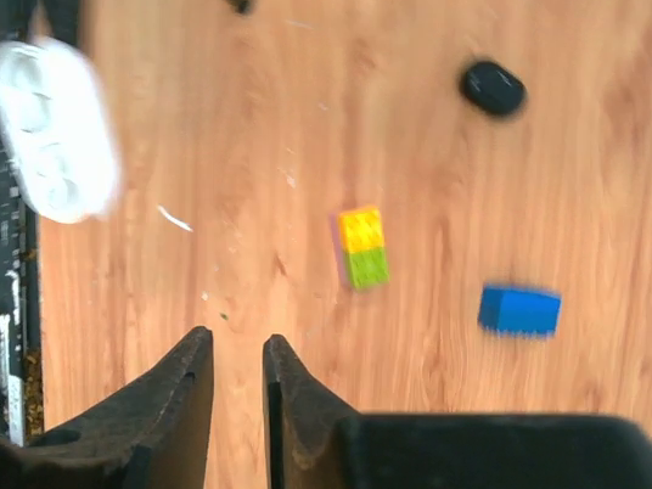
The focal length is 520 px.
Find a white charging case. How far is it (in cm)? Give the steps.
Position in the image: (38, 77)
Endpoints: (30, 44), (79, 221)
Apparent span = √((79 - 30)² + (221 - 44)²) = 184 px
Physical span ≈ 6.6 cm
Depth = focal length · physical span / apparent span = 520 · 6.6 / 184 = 18.7 cm
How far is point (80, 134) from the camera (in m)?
0.188
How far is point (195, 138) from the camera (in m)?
0.438
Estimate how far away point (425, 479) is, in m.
0.031
